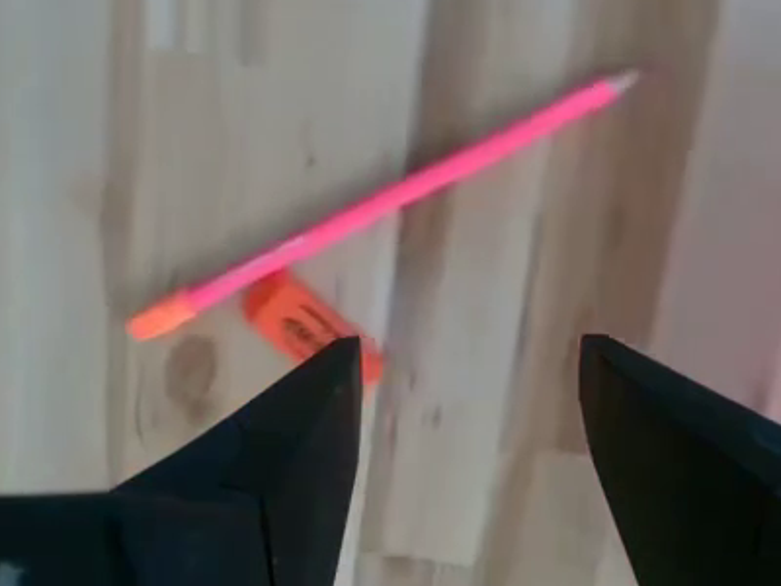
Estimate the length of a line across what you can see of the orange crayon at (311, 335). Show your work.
Actual size ≈ 2.3 cm
Opposite edges: (291, 360), (334, 307)
Apparent size = √((334 − 291)² + (360 − 307)²) = 68 px
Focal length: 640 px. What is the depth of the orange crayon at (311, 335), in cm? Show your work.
Depth = focal length × actual size ÷ apparent size = 640 × 2.3 ÷ 68 = 21.6 cm
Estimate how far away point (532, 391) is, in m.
0.22
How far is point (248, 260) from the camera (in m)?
0.21
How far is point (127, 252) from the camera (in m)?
0.21
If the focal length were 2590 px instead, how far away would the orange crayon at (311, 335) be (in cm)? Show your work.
Depth = focal length × actual size ÷ apparent size = 2590 × 2.3 ÷ 68 = 87.6 cm
